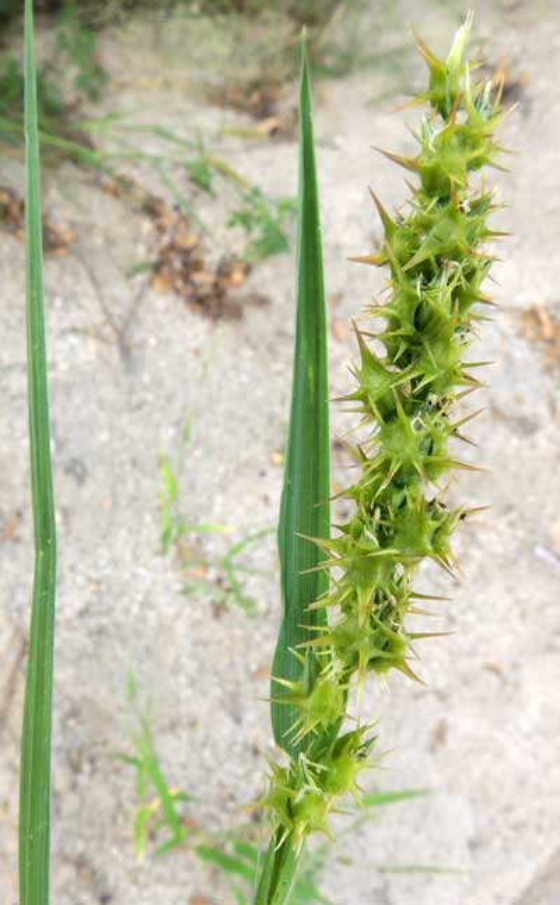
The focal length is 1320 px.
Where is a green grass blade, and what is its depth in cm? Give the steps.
Location: (305, 431)
Edge pixels: (294, 750), (305, 51)
Size in the image = √((305 - 294)² + (750 - 51)²) = 699 px
Physical size ≈ 7.2 cm
Depth = focal length · physical size / size in the image = 1320 · 7.2 / 699 = 13.6 cm
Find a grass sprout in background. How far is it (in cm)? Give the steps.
Location: (191, 544)
Edge pixels: (160, 452), (248, 614)
Size in the image = √((248 - 160)² + (614 - 452)²) = 184 px
Physical size ≈ 3.4 cm
Depth = focal length · physical size / size in the image = 1320 · 3.4 / 184 = 24.4 cm
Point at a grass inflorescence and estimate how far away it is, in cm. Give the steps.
Location: (398, 452)
Edge pixels: (286, 900), (468, 18)
Size in the image = √((468 - 286)² + (900 - 18)²) = 901 px
Physical size ≈ 8.0 cm
Depth = focal length · physical size / size in the image = 1320 · 8.0 / 901 = 11.7 cm
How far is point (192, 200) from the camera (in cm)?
27.2
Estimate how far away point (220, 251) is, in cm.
26.9
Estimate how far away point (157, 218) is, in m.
0.269
